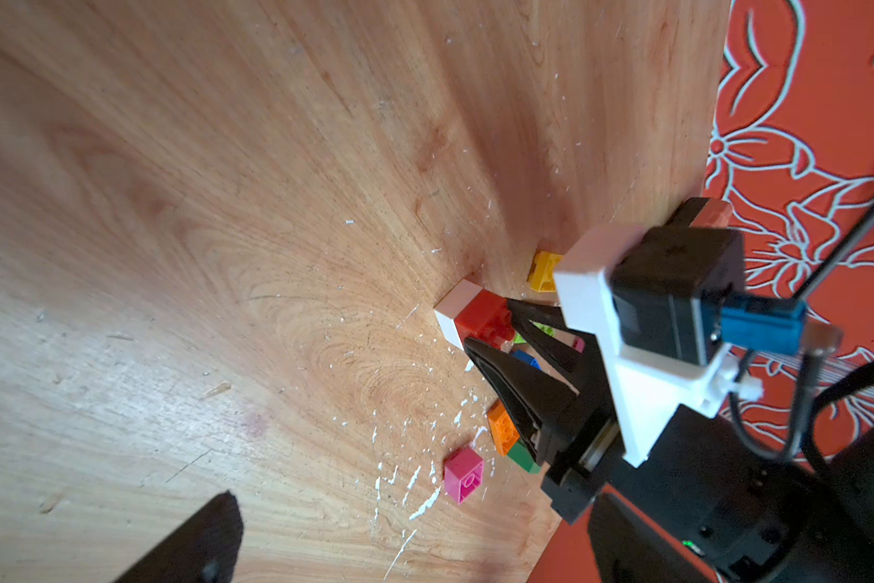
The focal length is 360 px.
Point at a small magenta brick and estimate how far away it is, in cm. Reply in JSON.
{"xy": [462, 468], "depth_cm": 31.8}
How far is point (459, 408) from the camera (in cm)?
31.2
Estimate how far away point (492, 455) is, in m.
0.392
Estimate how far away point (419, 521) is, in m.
0.335
